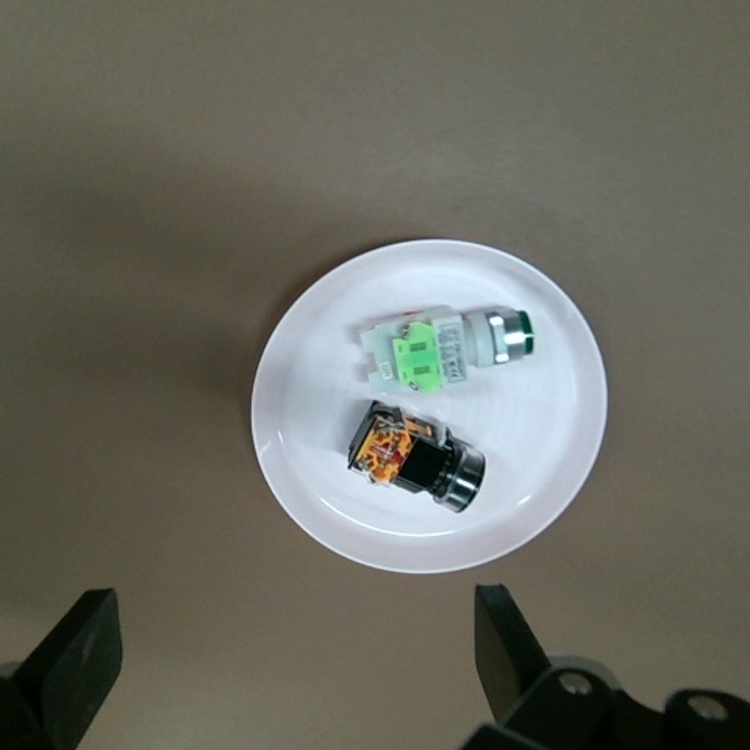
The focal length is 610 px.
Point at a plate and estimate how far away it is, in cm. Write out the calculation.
Pixel: (532, 413)
Endpoints: (252, 406), (605, 406)
Apparent span = 605 - 252 = 353 px
Physical span ≈ 18.4 cm
Distance from the camera = focal length × physical span / apparent span = 610 × 18.4 / 353 = 31.8 cm
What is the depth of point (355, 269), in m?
0.297
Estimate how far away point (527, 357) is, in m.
0.321
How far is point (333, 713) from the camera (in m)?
0.389
